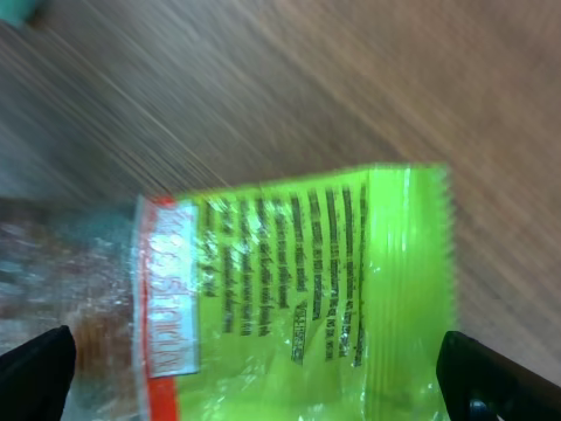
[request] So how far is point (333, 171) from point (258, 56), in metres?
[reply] 0.046 m
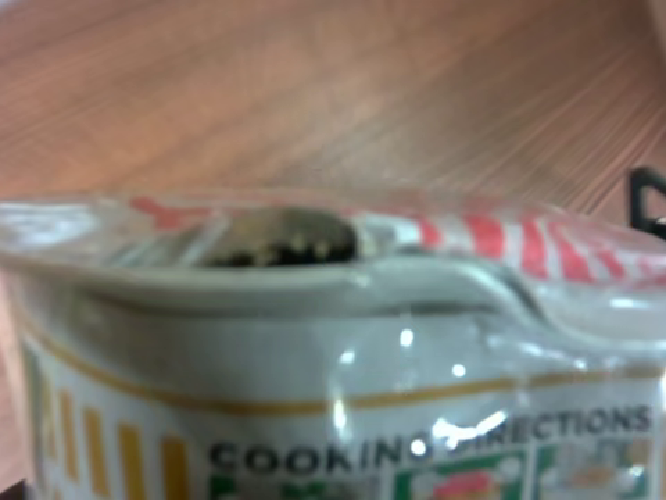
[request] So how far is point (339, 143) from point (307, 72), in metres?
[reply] 0.068 m
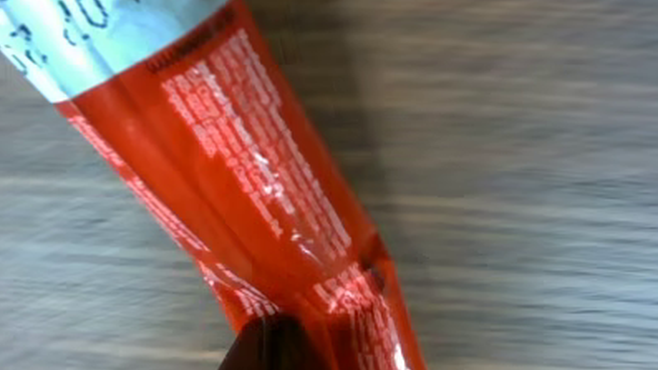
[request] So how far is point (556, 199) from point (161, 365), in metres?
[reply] 0.076 m
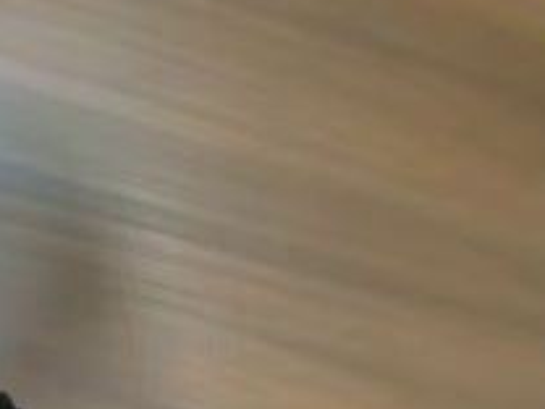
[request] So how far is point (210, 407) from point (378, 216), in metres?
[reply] 0.132 m
